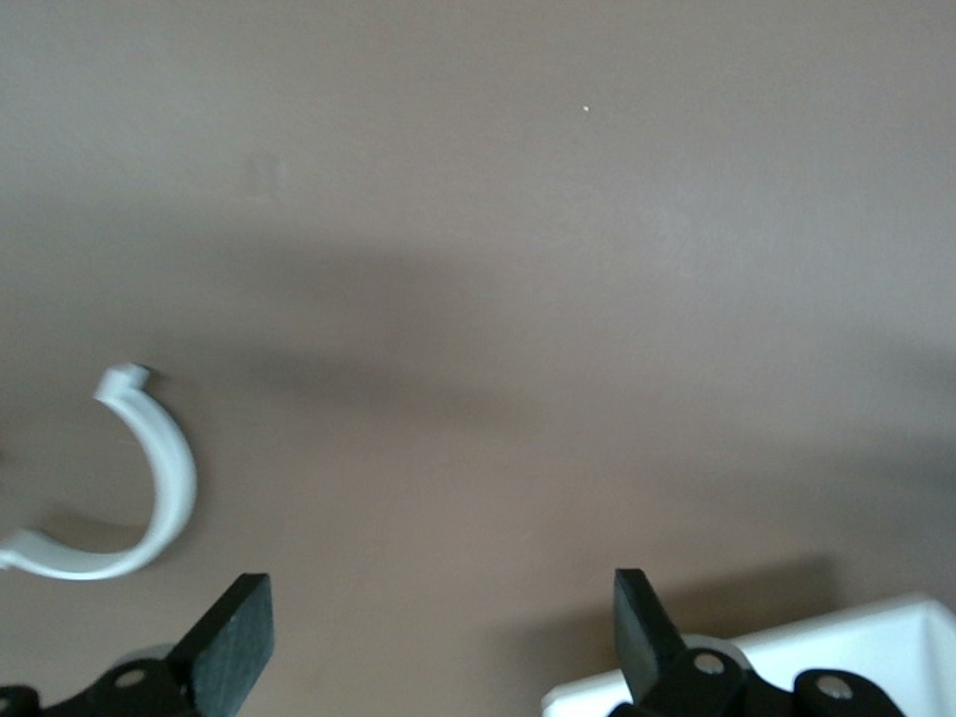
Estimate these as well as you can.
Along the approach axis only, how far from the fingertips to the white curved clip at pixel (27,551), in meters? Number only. 0.262
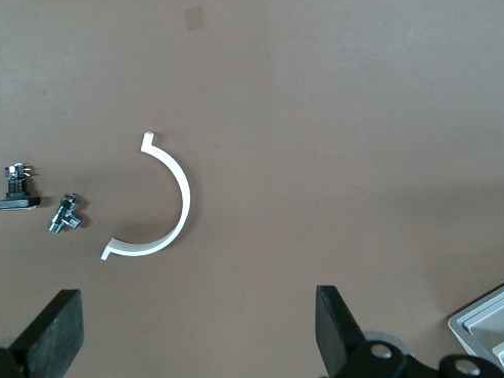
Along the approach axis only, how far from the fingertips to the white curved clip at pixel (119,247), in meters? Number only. 0.391
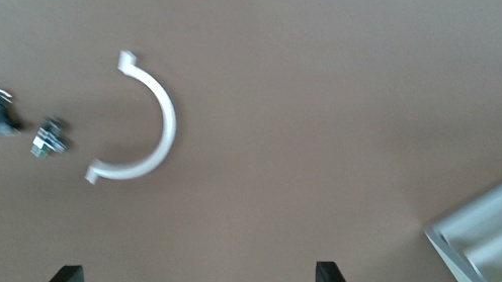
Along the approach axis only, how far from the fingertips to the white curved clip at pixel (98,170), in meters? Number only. 0.393
